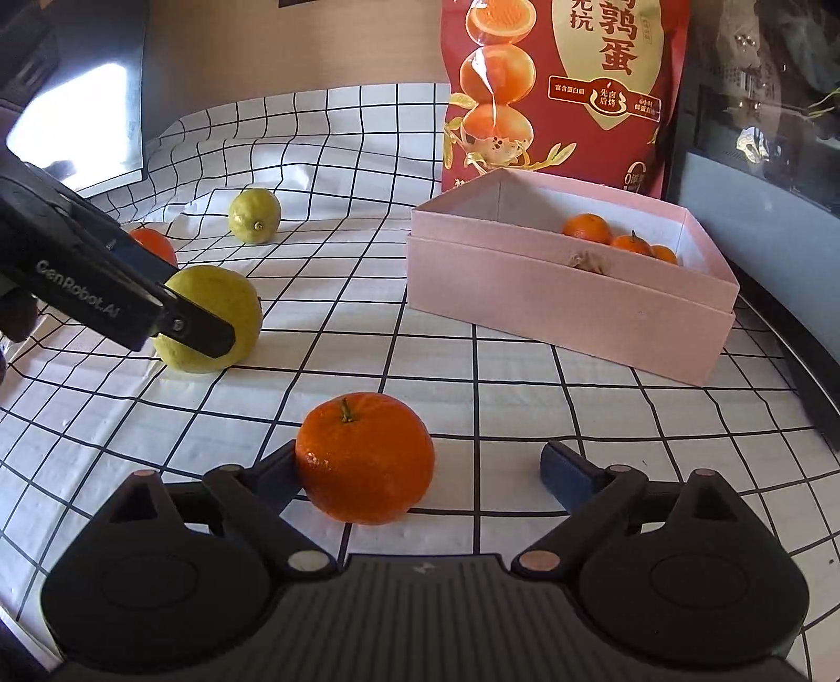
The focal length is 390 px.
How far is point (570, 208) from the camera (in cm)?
34.2
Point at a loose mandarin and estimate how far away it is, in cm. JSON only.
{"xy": [364, 456], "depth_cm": 11.1}
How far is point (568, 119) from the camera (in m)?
0.31
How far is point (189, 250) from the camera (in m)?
0.38
